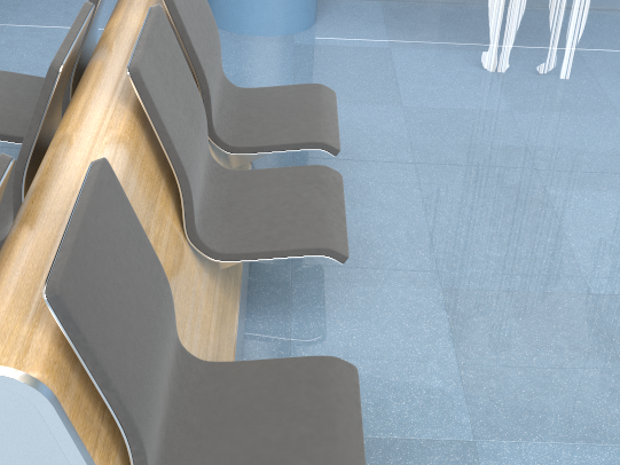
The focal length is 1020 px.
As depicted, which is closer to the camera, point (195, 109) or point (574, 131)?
point (195, 109)

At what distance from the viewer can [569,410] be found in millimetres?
2816

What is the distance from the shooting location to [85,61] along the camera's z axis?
3.39 m

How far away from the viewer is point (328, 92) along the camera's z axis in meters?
3.66

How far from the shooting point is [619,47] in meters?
5.41

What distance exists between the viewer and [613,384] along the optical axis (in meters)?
2.93

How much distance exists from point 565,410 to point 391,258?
2.90ft

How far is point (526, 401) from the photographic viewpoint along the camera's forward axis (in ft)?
9.32

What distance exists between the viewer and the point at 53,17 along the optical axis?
17.6 feet

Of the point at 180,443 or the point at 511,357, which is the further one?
the point at 511,357

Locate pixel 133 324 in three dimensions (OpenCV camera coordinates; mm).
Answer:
(-332, 174, 1898)

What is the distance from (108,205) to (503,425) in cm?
134

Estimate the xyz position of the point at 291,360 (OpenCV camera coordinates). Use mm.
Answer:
(-42, 290, 2293)

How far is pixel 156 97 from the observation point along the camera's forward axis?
99.7 inches

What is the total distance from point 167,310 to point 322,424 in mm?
404

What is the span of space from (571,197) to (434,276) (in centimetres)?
84

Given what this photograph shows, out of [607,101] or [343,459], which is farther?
[607,101]

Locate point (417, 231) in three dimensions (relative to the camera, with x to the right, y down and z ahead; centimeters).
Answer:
(38, 0, 363)

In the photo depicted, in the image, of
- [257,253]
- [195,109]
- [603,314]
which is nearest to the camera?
[257,253]

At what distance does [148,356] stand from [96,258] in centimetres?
23

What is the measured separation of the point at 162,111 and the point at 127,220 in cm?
57

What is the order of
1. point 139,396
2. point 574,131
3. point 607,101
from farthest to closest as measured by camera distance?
point 607,101 → point 574,131 → point 139,396

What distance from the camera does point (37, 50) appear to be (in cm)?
496
